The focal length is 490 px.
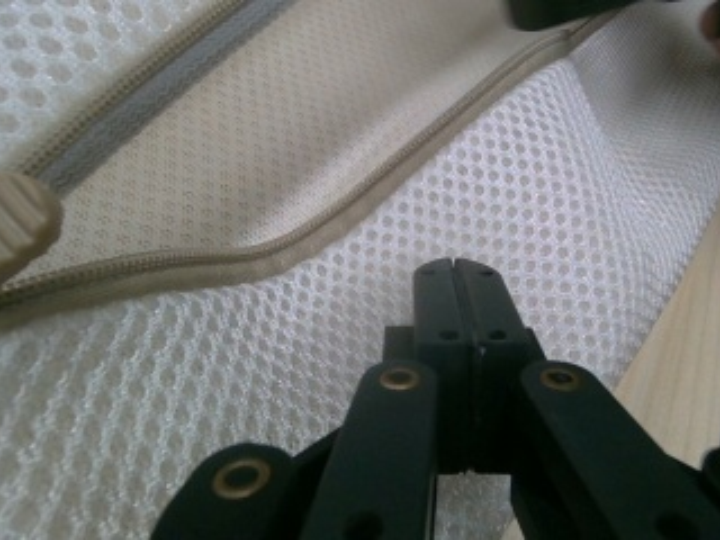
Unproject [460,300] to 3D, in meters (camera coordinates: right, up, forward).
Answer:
(0.019, -0.006, 0.090)

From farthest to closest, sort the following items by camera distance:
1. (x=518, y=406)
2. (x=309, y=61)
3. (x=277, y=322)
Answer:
1. (x=309, y=61)
2. (x=277, y=322)
3. (x=518, y=406)

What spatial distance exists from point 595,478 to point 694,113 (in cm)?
20.0

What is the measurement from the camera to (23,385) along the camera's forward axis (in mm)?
90

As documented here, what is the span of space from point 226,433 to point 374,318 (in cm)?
3.9

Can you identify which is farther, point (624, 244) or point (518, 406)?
point (624, 244)

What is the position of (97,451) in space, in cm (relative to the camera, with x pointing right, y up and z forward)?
(-4.6, -3.2, 9.0)

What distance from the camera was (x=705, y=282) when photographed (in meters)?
0.157

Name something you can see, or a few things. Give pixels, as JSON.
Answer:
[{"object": "zipper", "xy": [154, 102]}]

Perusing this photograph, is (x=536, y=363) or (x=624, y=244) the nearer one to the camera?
(x=536, y=363)

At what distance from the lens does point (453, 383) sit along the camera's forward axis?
7.7cm

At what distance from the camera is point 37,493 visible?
8.5cm

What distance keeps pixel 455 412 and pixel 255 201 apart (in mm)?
86

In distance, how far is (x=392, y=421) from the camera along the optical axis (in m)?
0.062

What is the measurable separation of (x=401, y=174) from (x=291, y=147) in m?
0.036

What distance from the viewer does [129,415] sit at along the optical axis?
93mm

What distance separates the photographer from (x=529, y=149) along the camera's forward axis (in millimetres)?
143

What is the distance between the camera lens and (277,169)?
14.3 cm
